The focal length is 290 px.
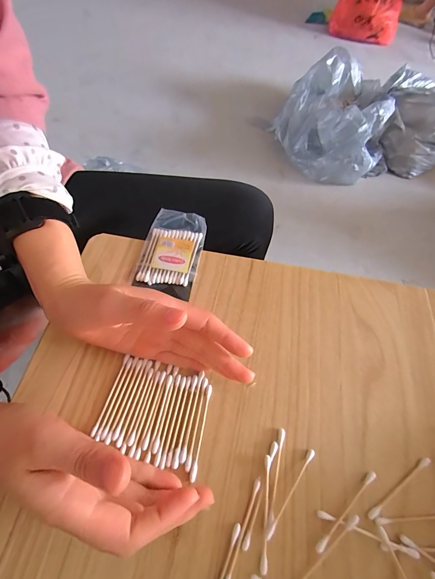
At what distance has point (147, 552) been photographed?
0.657 ft

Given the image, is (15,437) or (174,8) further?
(174,8)

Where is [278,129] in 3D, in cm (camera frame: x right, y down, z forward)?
(26.0, -68.1, 123.0)

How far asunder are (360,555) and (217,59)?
208.1cm

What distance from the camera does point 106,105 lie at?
1.29 metres

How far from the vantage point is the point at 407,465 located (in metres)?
0.24

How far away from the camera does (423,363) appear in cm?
28.2

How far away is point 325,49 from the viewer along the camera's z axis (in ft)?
5.60

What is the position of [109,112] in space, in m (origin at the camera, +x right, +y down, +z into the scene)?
(-0.477, -0.781, 1.272)

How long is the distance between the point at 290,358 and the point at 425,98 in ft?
4.95

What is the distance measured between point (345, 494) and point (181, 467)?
0.13m

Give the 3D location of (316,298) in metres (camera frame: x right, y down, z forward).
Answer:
(0.107, 0.010, 0.311)

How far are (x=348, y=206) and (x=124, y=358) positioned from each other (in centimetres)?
113.8

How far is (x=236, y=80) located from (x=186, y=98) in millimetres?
320

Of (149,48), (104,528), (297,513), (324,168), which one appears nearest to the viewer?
(104,528)

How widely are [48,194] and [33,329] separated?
0.20 m

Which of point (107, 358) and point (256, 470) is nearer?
point (256, 470)

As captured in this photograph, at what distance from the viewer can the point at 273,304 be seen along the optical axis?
12.05 inches

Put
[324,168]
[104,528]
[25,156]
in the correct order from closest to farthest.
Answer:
1. [104,528]
2. [25,156]
3. [324,168]

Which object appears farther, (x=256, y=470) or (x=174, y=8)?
(x=174, y=8)

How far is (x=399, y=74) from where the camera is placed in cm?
126.2

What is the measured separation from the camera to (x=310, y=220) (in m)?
1.19

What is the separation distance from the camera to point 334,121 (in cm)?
102.0
